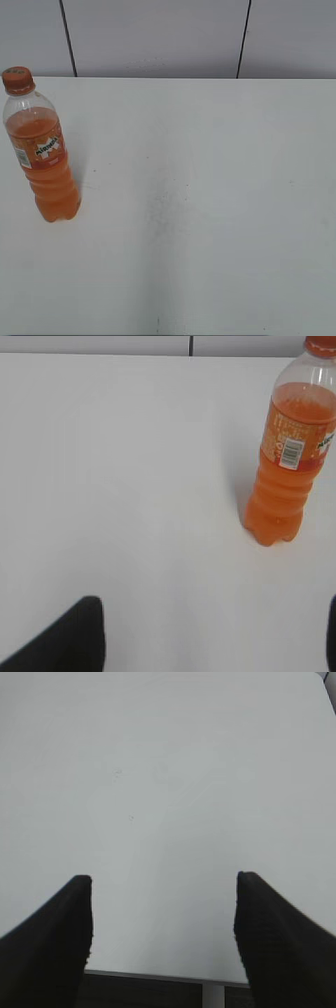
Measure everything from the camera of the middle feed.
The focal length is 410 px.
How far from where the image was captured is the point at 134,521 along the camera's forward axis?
386mm

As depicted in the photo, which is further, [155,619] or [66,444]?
[66,444]

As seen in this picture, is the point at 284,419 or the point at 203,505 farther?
the point at 203,505

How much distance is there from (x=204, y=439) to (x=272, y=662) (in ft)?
0.854

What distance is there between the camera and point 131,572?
34.8 cm

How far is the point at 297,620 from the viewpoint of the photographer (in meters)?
0.317

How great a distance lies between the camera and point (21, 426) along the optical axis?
479mm

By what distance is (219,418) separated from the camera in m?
0.501

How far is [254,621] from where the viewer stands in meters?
0.317

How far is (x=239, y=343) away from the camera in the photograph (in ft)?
2.028

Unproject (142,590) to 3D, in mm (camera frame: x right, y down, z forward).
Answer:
(-20, 70, 337)

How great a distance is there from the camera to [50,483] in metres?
0.418

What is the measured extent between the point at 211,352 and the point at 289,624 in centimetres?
44.9

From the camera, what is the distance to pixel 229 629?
1.028 ft

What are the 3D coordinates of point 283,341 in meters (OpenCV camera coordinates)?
(0.175, -0.247, 0.619)

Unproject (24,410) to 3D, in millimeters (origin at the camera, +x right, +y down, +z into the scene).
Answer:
(-163, -107, 500)

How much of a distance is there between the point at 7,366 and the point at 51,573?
1.109 ft

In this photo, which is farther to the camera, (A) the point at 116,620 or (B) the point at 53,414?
(B) the point at 53,414

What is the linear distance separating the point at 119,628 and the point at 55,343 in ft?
1.459

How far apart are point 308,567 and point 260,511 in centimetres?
6.4

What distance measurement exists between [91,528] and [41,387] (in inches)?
9.48
